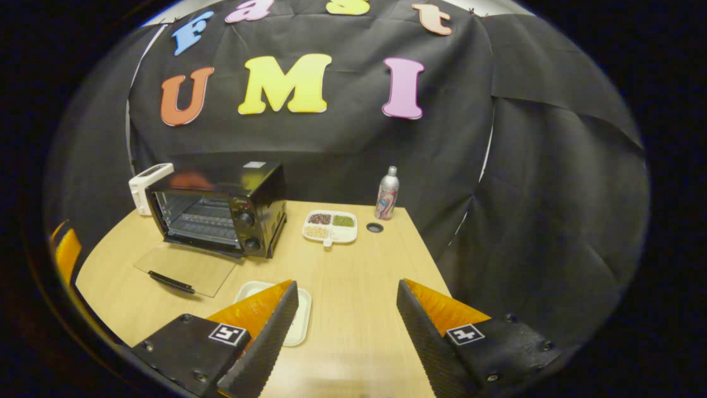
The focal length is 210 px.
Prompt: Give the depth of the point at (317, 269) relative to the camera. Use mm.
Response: About 445 millimeters

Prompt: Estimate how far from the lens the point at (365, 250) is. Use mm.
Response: About 524 millimeters

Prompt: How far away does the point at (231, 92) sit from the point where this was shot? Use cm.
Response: About 59.7 centimeters

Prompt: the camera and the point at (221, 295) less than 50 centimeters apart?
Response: Yes

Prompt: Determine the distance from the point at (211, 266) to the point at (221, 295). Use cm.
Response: About 10.5 centimeters

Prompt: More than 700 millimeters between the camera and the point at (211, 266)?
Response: No

